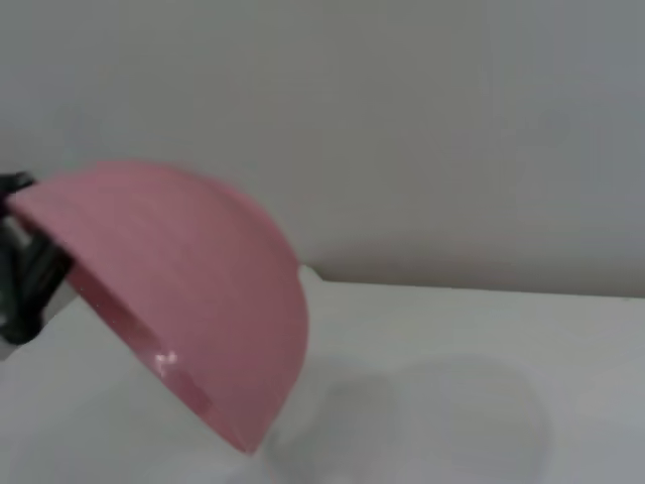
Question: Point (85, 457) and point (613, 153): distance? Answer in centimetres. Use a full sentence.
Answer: Point (85, 457) and point (613, 153) sit about 47.9 centimetres from each other.

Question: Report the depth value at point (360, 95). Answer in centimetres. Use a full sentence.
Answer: Point (360, 95) is at a depth of 44.4 centimetres.

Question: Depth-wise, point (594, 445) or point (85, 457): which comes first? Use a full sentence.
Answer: Checking point (594, 445) against point (85, 457), the one with less depth is point (594, 445).

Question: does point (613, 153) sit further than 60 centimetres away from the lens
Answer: no

